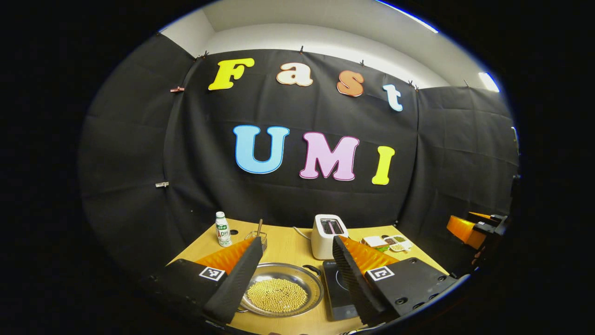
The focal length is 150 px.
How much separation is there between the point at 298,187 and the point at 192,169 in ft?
2.380

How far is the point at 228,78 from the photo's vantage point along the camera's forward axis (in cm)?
78.2

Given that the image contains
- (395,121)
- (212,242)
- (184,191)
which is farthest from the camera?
(395,121)

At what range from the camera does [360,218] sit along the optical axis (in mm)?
977

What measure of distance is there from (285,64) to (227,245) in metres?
1.285

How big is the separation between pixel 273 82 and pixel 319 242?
3.464 feet

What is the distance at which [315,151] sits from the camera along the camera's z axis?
2.945 ft

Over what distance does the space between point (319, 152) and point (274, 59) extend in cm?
85.7

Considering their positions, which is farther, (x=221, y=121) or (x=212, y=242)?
(x=221, y=121)

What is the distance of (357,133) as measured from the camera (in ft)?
2.948

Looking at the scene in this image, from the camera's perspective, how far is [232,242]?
60.1 cm

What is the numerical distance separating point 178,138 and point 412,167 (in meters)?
1.766

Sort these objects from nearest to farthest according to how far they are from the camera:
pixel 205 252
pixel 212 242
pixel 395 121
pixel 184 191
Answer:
pixel 205 252
pixel 212 242
pixel 184 191
pixel 395 121

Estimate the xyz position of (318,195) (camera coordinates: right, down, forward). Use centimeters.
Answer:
(10.9, 17.8, 93.6)

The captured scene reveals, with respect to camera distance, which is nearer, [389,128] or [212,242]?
[212,242]

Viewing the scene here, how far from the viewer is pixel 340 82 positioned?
85.3cm

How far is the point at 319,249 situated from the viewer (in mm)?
531

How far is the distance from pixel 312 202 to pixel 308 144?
0.409 metres

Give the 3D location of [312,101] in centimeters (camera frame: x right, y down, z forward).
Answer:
(7.1, -49.7, 85.8)

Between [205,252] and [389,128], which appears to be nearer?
[205,252]

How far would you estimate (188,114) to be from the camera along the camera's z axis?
2.524ft

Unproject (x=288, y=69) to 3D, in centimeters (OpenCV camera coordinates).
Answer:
(-8.3, -79.6, 81.9)

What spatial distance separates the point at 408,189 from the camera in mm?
977
